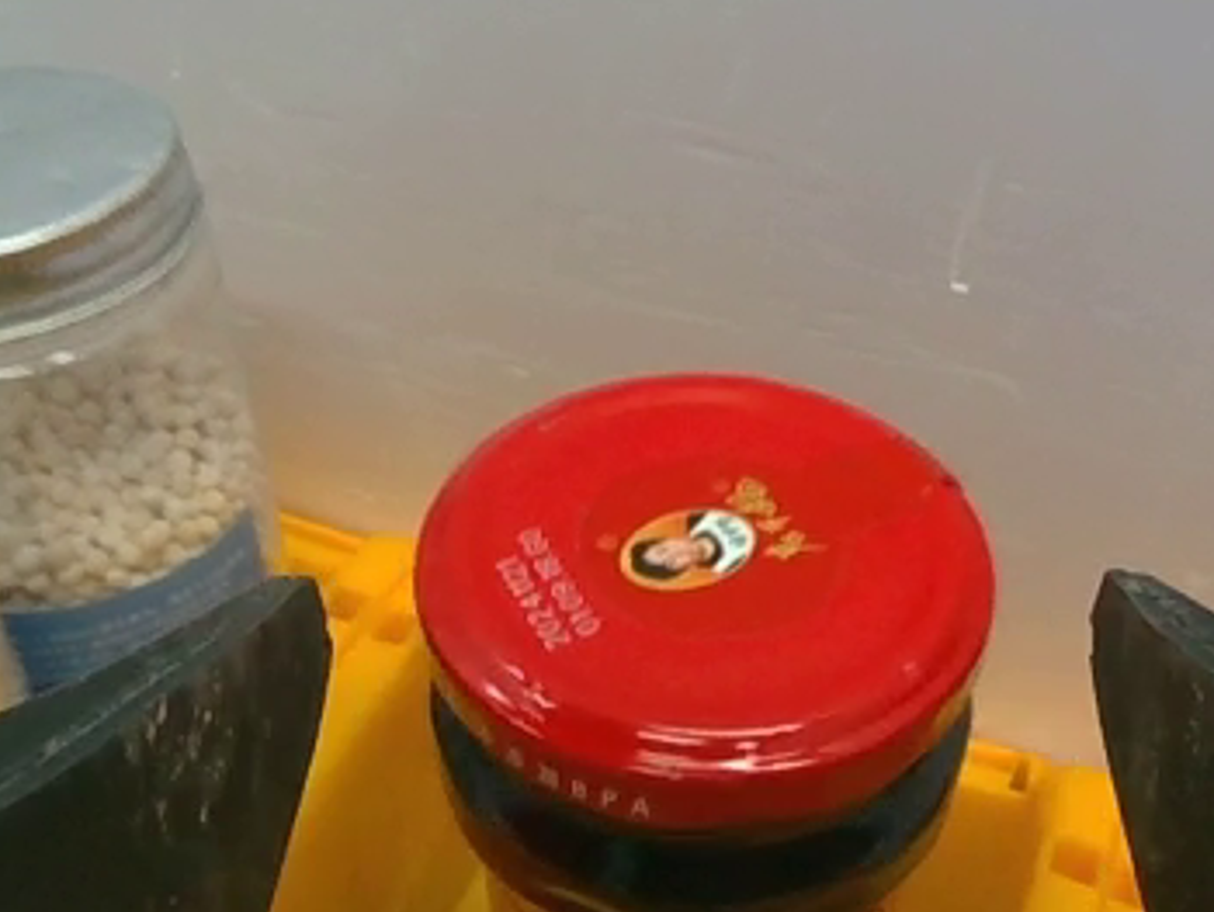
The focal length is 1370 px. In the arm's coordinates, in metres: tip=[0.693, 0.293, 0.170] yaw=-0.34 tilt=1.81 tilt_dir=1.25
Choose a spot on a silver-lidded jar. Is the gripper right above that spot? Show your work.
Silver-lidded jar: pixel (26, 369)
Where the gripper would land: (706, 610)
Offset right in the image ≈ -0.090 m
Offset up in the image ≈ 0.037 m
Image right, in the arm's axes = (cos(yaw), sin(yaw)) = (cos(-0.34), sin(-0.34)) = (0.943, -0.333)
Image up, in the arm's axes = (-sin(yaw), cos(yaw)) = (0.333, 0.943)
Move = offset right · image right + offset up · image up = -0.090 · (0.943, -0.333) + 0.037 · (0.333, 0.943) = (-0.073, 0.065) m
New position = tip + move = (0.693, 0.293) + (-0.073, 0.065) = (0.620, 0.358) m
Length of the move = √((-0.073)² + 0.065²) = 0.098 m
Lined up (within 0.02 m)? 0.098 ≥ 0.02, so no
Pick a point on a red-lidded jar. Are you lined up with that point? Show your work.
Red-lidded jar: pixel (698, 768)
Where the gripper would land: (706, 610)
Offset right in the image ≈ -0.001 m
Offset up in the image ≈ -0.022 m
Image right, in the arm's axes = (cos(yaw), sin(yaw)) = (cos(-0.34), sin(-0.34)) = (0.943, -0.333)
Image up, in the arm's axes = (-sin(yaw), cos(yaw)) = (0.333, 0.943)
Move = offset right · image right + offset up · image up = -0.001 · (0.943, -0.333) + (-0.022) · (0.333, 0.943) = (-0.008, -0.020) m
New position = tip + move = (0.693, 0.293) + (-0.008, -0.020) = (0.685, 0.273) m
Length of the move = √((-0.008)² + (-0.020)²) = 0.022 m
Lined up (within 0.02 m)? 0.022 ≥ 0.02, so no
